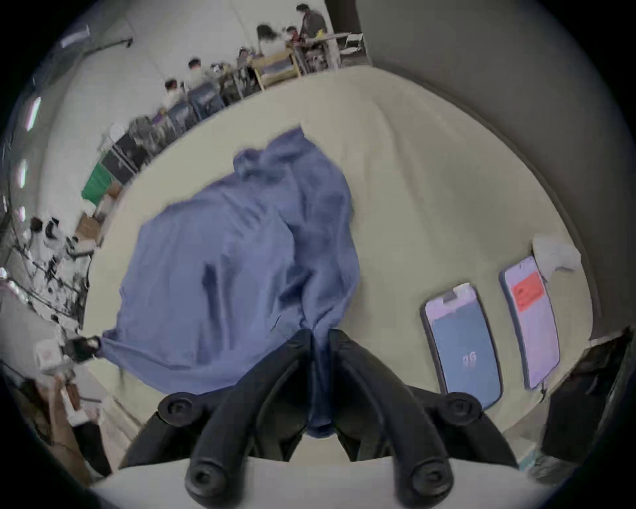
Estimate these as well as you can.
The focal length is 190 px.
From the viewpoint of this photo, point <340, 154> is 32.8 cm away.
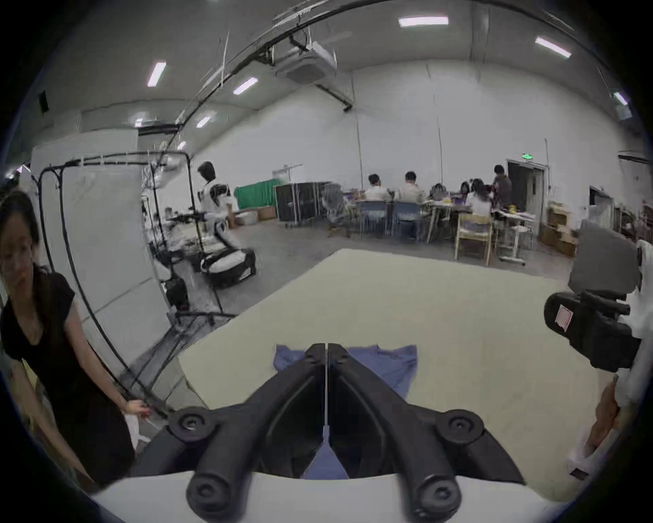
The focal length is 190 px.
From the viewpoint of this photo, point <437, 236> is 374.9 cm away.
